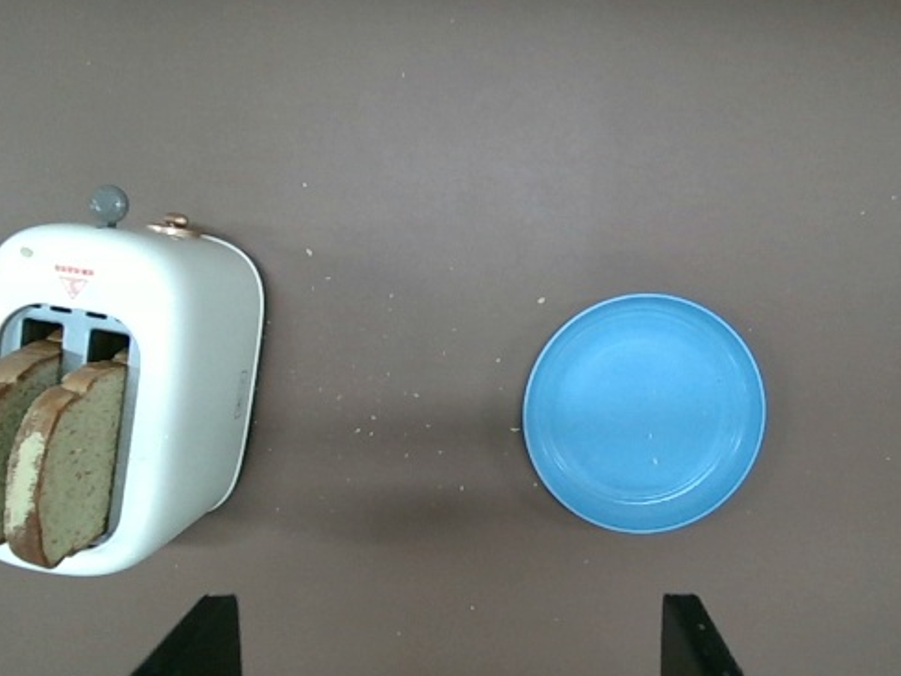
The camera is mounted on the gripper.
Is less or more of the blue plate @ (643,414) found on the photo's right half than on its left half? more
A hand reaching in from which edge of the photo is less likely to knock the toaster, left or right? right
